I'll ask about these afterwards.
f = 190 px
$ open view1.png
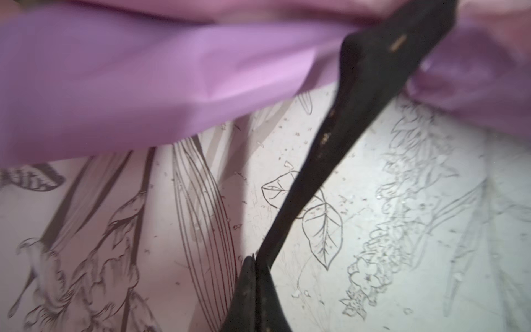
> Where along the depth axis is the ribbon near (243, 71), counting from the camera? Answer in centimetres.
7
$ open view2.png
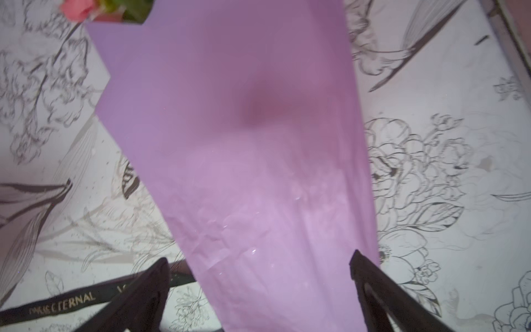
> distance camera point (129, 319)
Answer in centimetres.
7
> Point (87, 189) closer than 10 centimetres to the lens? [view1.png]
No
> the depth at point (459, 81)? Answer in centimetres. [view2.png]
17
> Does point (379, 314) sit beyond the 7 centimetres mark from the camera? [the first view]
Yes
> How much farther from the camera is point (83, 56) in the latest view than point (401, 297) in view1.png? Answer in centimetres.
10
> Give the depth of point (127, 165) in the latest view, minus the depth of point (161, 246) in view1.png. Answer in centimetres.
9
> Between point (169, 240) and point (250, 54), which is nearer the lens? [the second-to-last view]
point (250, 54)
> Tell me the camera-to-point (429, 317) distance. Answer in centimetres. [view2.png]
6
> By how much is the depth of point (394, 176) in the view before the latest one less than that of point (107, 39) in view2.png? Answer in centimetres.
7
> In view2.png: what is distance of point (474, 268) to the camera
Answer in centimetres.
18
